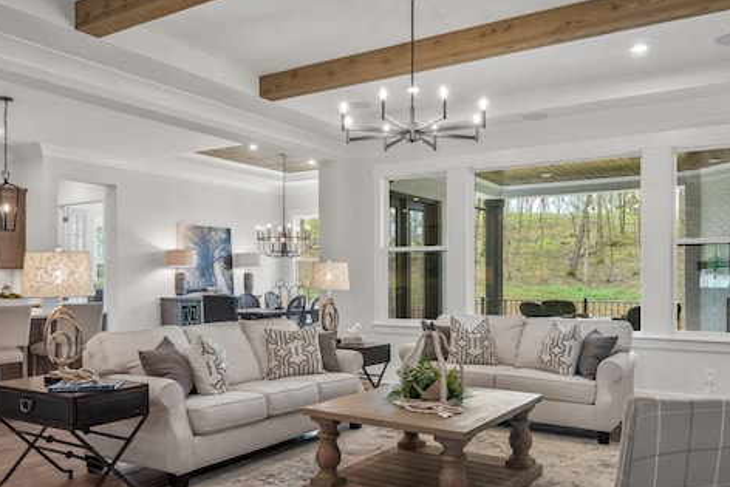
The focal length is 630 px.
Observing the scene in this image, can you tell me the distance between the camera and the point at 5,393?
3.44m

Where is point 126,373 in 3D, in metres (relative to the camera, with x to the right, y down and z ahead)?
(-1.52, 0.83, 4.00)

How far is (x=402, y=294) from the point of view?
7.48m

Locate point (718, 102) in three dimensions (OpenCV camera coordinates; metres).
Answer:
(3.10, -1.23, 5.66)

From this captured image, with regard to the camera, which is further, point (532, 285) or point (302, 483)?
point (532, 285)

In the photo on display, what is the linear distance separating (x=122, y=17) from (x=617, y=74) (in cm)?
398

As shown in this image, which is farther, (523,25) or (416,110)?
(416,110)

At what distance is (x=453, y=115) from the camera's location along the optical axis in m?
6.56

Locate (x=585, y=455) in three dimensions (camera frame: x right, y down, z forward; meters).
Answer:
(1.50, 1.45, 4.27)

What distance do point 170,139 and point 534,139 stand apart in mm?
4292

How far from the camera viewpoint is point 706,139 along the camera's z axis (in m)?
5.76

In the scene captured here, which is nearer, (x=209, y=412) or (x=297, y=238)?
(x=209, y=412)

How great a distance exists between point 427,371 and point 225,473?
1.41 metres

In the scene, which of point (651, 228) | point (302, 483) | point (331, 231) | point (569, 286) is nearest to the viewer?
point (302, 483)

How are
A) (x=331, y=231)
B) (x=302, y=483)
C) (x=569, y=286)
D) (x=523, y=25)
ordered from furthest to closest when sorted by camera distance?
(x=569, y=286), (x=331, y=231), (x=523, y=25), (x=302, y=483)

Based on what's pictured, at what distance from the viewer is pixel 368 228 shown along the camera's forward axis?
7.55 m

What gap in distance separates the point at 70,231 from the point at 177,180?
2400 mm

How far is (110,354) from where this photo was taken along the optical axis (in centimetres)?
402

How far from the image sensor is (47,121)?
6916 mm

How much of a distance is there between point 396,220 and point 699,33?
3.75 metres

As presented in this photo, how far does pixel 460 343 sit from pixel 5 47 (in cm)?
407

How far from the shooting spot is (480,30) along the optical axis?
463cm

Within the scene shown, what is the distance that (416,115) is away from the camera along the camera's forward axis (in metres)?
6.60
